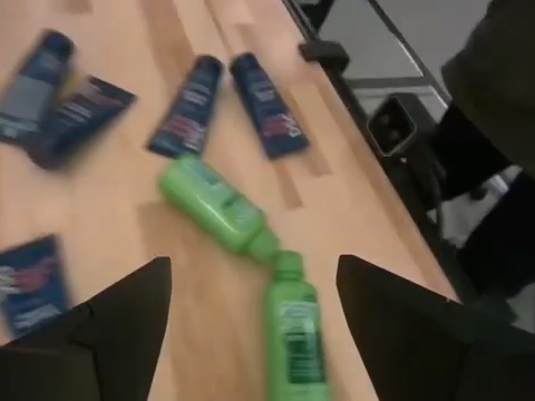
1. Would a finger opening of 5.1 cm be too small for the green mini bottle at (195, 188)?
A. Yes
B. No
B.
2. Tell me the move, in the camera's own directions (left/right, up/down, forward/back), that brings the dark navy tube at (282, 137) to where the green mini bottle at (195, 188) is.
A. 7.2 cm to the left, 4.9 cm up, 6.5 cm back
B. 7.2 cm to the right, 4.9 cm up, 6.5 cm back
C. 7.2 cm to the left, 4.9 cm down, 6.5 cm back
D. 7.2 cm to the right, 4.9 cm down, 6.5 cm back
C.
